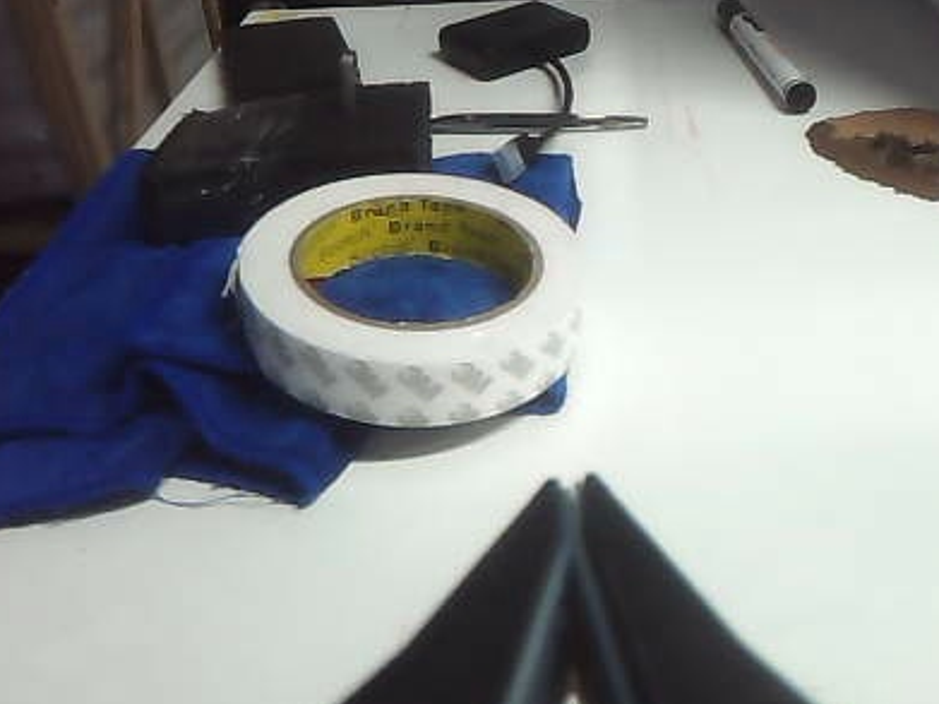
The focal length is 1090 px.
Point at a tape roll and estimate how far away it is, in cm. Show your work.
Position in the image: (351, 366)
Endpoints: (238, 300), (577, 300)
Size in pixels = 577 - 238 = 339 px
Actual size ~ 10.8 cm
Depth = focal length * actual size / size in pixels = 1090 * 10.8 / 339 = 34.7 cm
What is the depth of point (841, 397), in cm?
36.6
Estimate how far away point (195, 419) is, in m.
0.34
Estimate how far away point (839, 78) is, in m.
0.58
